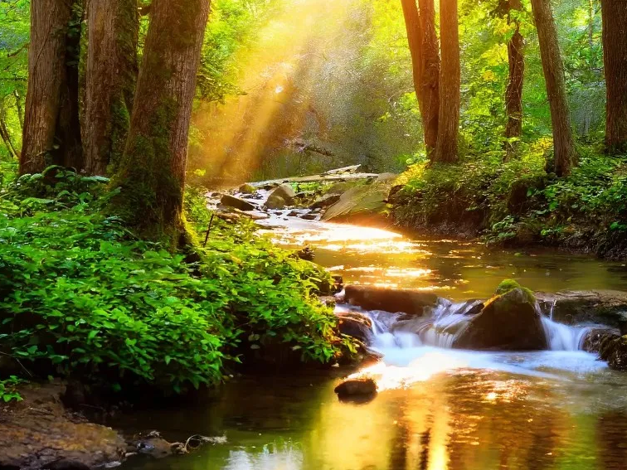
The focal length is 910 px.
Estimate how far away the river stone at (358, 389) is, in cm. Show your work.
Edge pixels: (333, 391), (377, 387)
True span ≈ 37.3 cm
Span in pixels = √((377 - 333)² + (391 - 387)²) = 44 px
Depth = focal length × true span / span in pixels = 910 × 37.3 / 44 = 771.4 cm
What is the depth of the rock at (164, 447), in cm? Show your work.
Edge pixels: (135, 441), (184, 453)
True span ≈ 33.9 cm
Span in pixels = √((184 - 135)² + (453 - 441)²) = 50 px
Depth = focal length × true span / span in pixels = 910 × 33.9 / 50 = 617.0 cm
